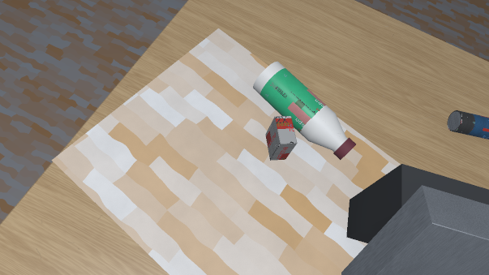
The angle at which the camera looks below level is 62 deg.
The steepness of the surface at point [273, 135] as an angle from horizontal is 90 deg.
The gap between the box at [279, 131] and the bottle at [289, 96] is 0.5 inches.
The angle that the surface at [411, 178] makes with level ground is 0 deg.
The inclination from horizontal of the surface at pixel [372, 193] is 90 deg.
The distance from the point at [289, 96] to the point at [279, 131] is 2.4 inches.
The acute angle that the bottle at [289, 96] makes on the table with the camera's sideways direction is 46 deg.
